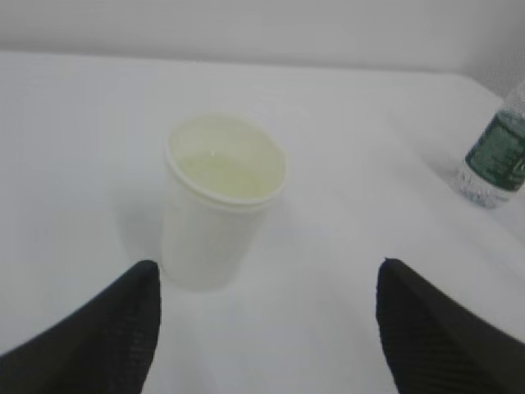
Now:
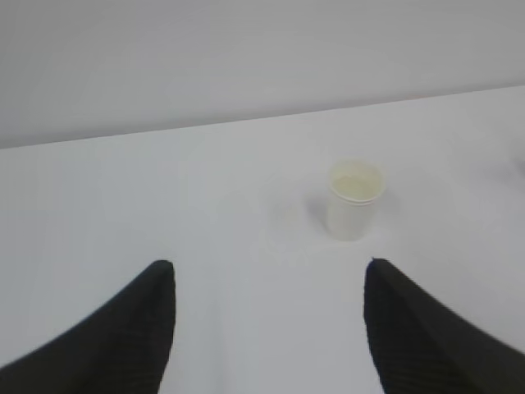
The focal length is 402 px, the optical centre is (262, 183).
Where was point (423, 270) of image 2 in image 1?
[345, 344]
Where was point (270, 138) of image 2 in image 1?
[55, 92]
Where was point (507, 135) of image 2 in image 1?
[399, 131]
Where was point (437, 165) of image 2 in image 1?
[329, 160]
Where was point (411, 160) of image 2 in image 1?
[294, 150]
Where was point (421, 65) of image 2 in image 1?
[297, 29]
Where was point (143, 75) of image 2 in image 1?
out of view
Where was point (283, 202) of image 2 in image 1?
[63, 210]
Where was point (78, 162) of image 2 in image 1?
out of view
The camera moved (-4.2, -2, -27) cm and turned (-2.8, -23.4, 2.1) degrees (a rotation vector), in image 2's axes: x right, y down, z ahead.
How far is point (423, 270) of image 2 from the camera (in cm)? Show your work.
In image 1: (345, 344)
Lens distortion: small
Corrected for the turn = (345, 344) rotated by (2.8, 23.4, -2.1) degrees = (547, 343)
Shift in x = 547 - 423 = 124 px
Pixels from centre = 547 - 262 = 285 px
Depth = (focal length * move right - pixels from centre * move ahead) / shift = (402 * (-4.2) - 285 * (-27)) / 124 = (-1688.4 - (-7695)) / 124 = 6006.6 / 124 = 48.4 cm
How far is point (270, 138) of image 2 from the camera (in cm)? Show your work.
In image 1: (55, 92)
Lens distortion: small
Corrected for the turn = (55, 92) rotated by (2.8, 23.4, -2.1) degrees = (231, 86)
Shift in y = 86 - 138 = -52 px
Pixels from centre = 86 - 183 = -97 px
Depth = (focal length * move down - pixels from centre * move ahead) / shift = (402 * (-2) - (-97) * (-27)) / (-52) = (-804 - 2619) / (-52) = -3423 / (-52) = 65.8 cm
